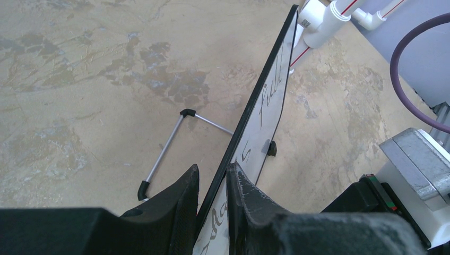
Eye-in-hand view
Prompt: If we only count the gripper's forward direction, how far is the thin metal leg at (208, 121) from the fingertips? Report lengths in inches.
Response: 7.2 inches.

Prompt: how far is the thin metal leg at (208, 121) off the gripper centerline, left or right? Report lengths in inches.
Response: Left: 1.0 inches.

